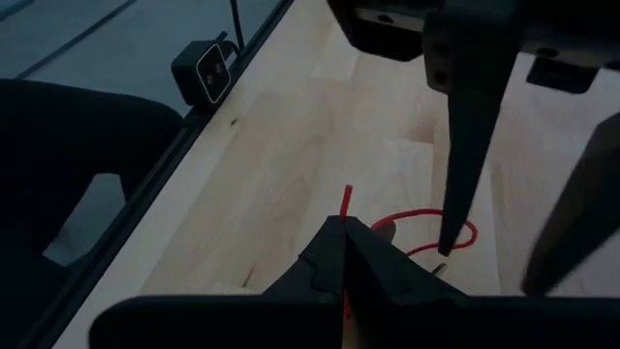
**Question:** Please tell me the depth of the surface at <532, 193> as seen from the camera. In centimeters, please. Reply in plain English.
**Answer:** Somewhere near 22.7 cm.

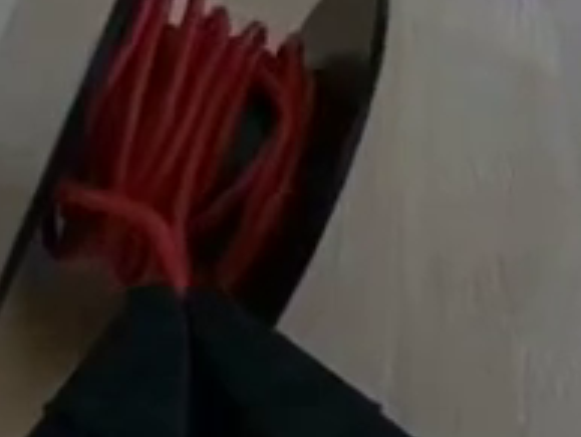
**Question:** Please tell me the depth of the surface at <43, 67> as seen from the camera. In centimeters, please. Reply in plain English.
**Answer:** Somewhere near 18.4 cm.

